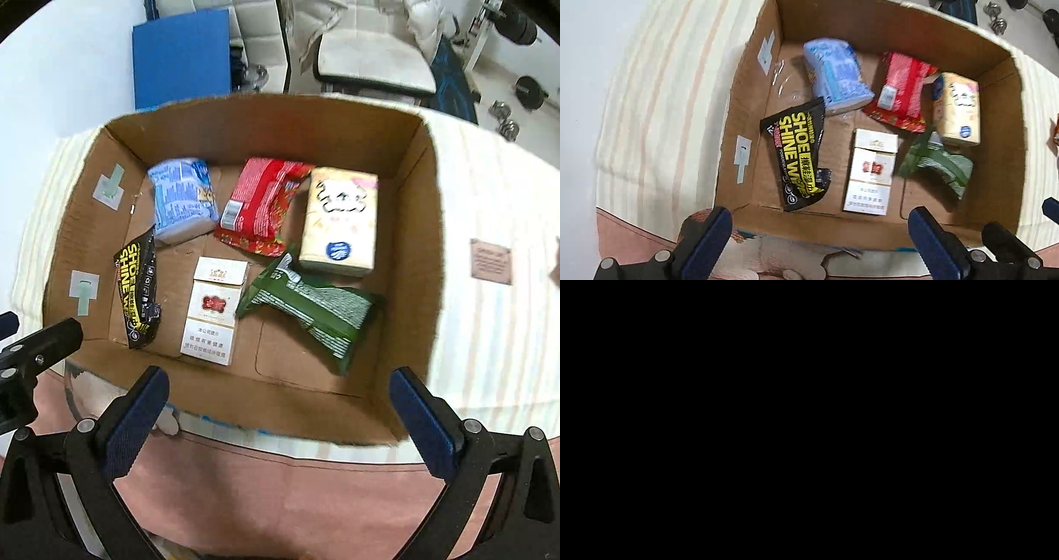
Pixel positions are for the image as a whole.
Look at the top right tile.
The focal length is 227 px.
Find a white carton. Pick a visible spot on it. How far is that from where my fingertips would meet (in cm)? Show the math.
Where the fingertips would meet: pixel (819, 201), depth: about 13.1 cm
White carton: pixel (871, 174), depth: about 28.5 cm
Forward = object depth - fingertip depth = 28.5 - 13.1 = 15.4 cm
Right of the fingertips: about 6.7 cm
Down from the fingertips: about 0.7 cm
Straight-line distance = sqrt(forward^2 + right^2 + down^2) = sqrt(15.4^2 + 6.7^2 + 0.7^2) = 16.8 cm
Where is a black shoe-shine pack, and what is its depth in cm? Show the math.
Location: (799, 157)
Opposite edges: (789, 108), (818, 202)
Size in the image = sqrt((818 - 789)^2 + (202 - 108)^2) = 98 px
True size: about 11.7 cm
Distance = focal length * true size / size in the image = 227 * 11.7 / 98 = 27.1 cm
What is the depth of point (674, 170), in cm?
28.9
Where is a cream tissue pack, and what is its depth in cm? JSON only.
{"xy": [958, 108], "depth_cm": 26.0}
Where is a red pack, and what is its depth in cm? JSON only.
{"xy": [903, 92], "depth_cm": 27.8}
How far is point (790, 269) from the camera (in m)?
0.281
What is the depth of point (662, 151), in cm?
29.1
